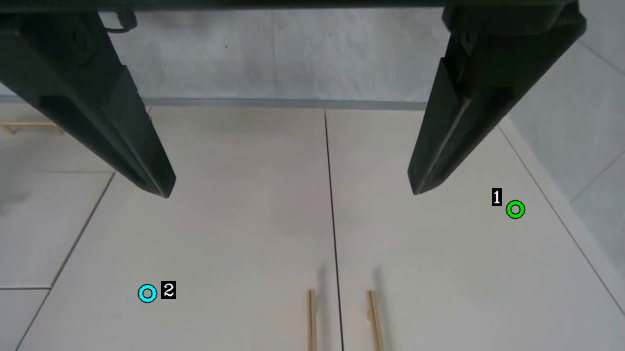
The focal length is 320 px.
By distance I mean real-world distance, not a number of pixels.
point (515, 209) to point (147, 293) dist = 24.5 in
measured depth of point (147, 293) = 17.5 in
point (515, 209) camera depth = 22.7 in
